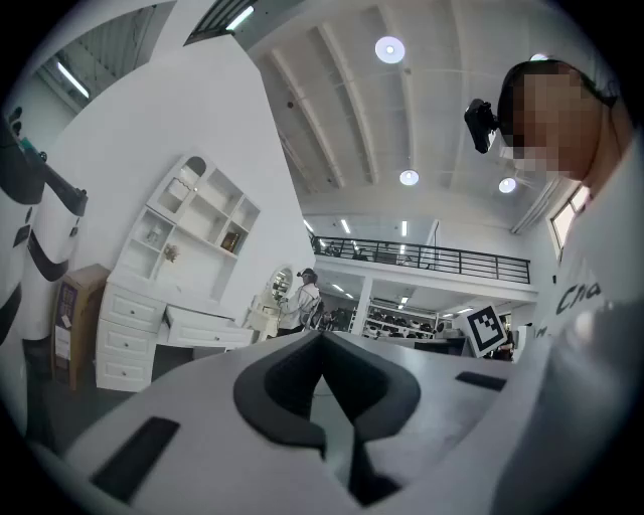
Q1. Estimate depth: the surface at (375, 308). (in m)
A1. Around 4.64 metres.

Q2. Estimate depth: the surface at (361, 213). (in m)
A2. Around 5.85 metres.

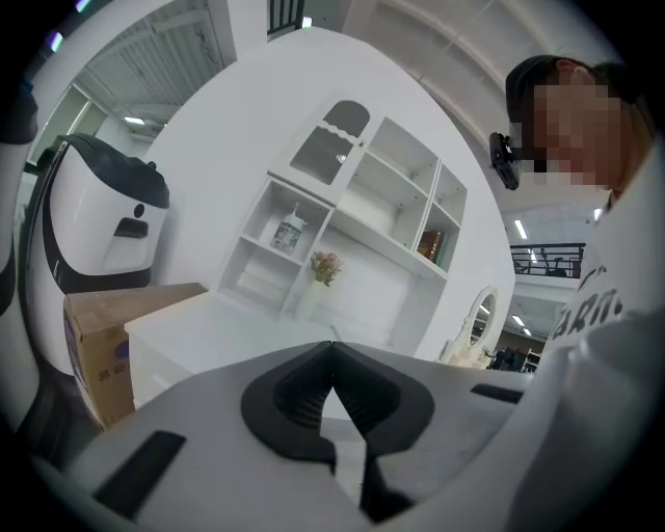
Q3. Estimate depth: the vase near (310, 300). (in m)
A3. Around 0.69 metres.

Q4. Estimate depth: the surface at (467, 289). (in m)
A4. Around 1.12 metres.

